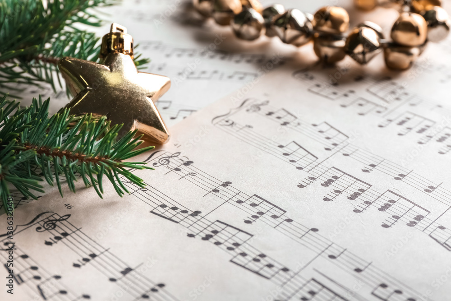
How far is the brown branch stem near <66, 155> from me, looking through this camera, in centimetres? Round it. 28
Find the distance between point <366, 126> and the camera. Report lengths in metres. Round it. 0.36
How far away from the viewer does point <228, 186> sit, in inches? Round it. 12
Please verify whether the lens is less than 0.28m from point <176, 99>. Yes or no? no
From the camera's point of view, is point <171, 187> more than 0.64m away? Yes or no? no
